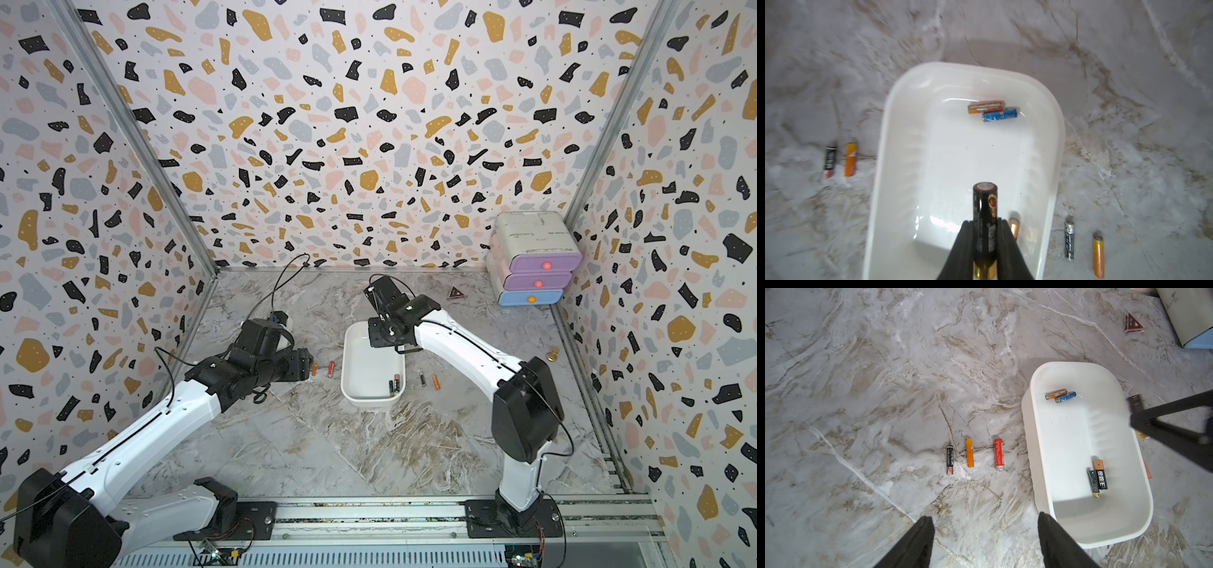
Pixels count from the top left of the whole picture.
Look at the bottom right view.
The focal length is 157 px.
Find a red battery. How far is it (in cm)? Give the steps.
Position in the image: (998, 454)
Endpoints: (998, 439), (1000, 470)
Size in pixels = √((1000 − 998)² + (470 − 439)²) = 31 px
Real size ≈ 4.8 cm
Distance = focal length × real size ÷ size in pixels = 157 × 4.8 ÷ 31 = 24.3 cm
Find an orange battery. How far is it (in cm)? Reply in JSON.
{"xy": [970, 453], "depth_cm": 24.6}
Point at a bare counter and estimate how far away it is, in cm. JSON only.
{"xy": [862, 409], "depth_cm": 23.9}
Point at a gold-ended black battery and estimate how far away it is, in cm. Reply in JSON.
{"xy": [1093, 483], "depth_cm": 27.5}
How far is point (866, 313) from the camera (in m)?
0.273
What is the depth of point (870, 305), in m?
0.278
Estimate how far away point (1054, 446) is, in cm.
28.4
